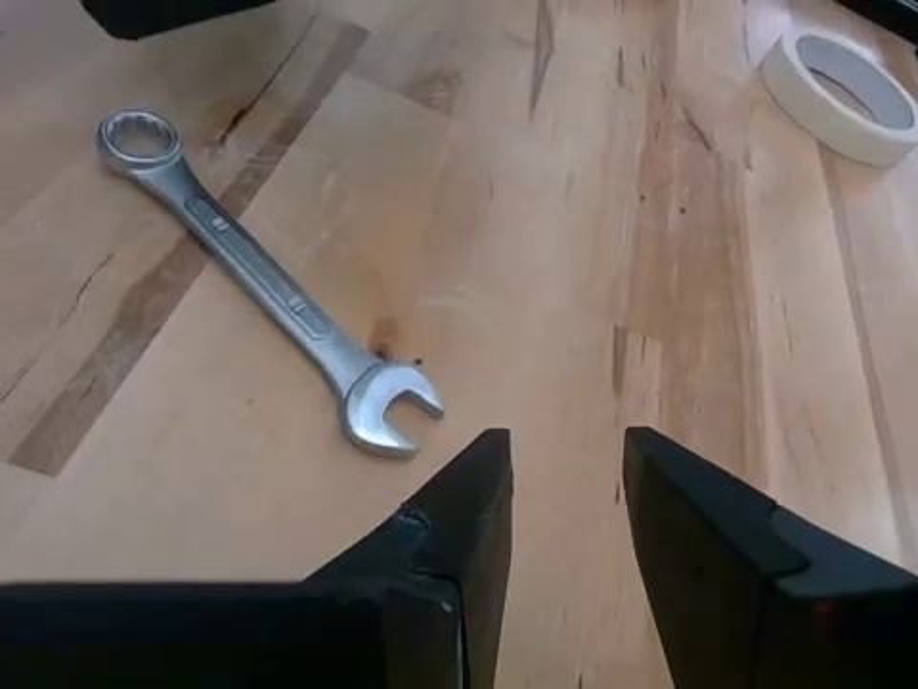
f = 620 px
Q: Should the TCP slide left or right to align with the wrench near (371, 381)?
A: left
